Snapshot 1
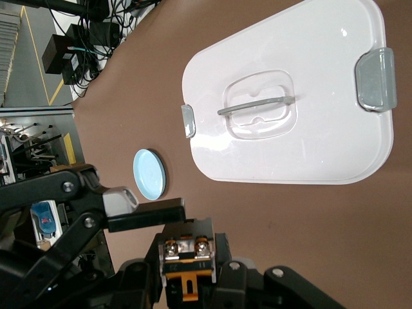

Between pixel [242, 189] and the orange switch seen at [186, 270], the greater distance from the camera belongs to pixel [242, 189].
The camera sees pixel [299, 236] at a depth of 21.0 inches.
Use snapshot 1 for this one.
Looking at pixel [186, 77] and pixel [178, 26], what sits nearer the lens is pixel [186, 77].
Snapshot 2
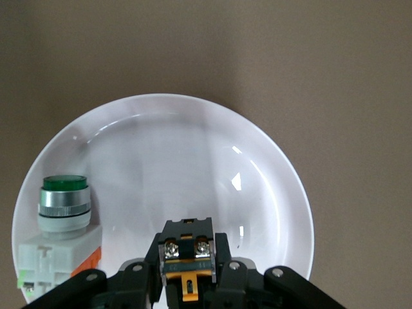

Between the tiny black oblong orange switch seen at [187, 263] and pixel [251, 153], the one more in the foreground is the tiny black oblong orange switch seen at [187, 263].
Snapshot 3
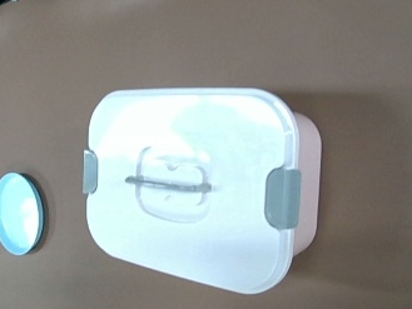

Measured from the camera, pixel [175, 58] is 31.9 inches away.
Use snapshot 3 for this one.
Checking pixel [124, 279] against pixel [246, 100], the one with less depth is pixel [246, 100].
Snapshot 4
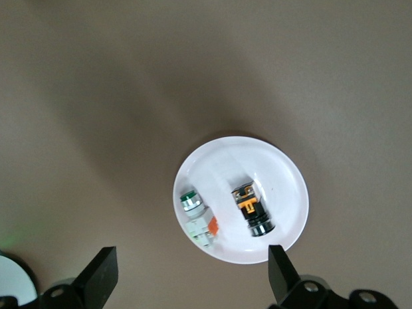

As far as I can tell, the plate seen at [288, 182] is 13.3 inches from the camera.
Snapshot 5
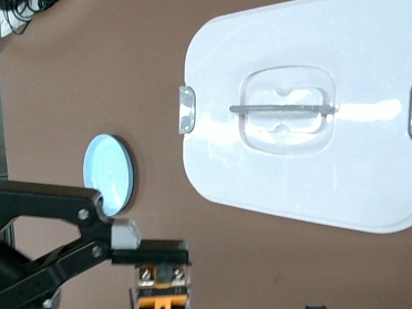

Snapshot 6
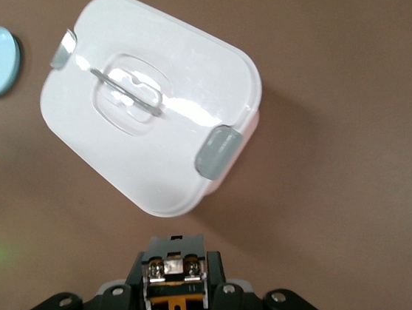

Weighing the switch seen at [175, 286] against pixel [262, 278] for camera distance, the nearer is the switch seen at [175, 286].
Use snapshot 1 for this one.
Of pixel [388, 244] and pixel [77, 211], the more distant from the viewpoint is pixel [388, 244].
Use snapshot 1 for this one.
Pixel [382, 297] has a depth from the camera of 17.4 inches.
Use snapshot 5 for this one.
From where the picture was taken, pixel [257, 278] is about 27.9 inches away.
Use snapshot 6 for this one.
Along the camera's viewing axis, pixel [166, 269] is 4.9 inches out.
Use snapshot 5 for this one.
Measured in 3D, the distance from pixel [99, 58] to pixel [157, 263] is 33.9 inches.
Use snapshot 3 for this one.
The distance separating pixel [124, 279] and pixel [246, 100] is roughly 19.4 inches.
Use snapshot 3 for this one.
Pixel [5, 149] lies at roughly 44.0 inches from the camera.
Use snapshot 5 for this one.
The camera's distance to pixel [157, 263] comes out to 8.9 inches.
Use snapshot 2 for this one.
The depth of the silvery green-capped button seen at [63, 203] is 5.5 inches.
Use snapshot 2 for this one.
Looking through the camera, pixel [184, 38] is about 6.3 inches away.
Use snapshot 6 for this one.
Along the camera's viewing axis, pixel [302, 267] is 17.1 inches out.
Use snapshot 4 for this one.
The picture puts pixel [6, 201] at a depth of 18.9 inches.
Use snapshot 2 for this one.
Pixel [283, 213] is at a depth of 6.4 inches.
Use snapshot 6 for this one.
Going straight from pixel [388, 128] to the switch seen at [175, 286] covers 16.3 inches.
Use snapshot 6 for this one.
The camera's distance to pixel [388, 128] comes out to 16.4 inches.
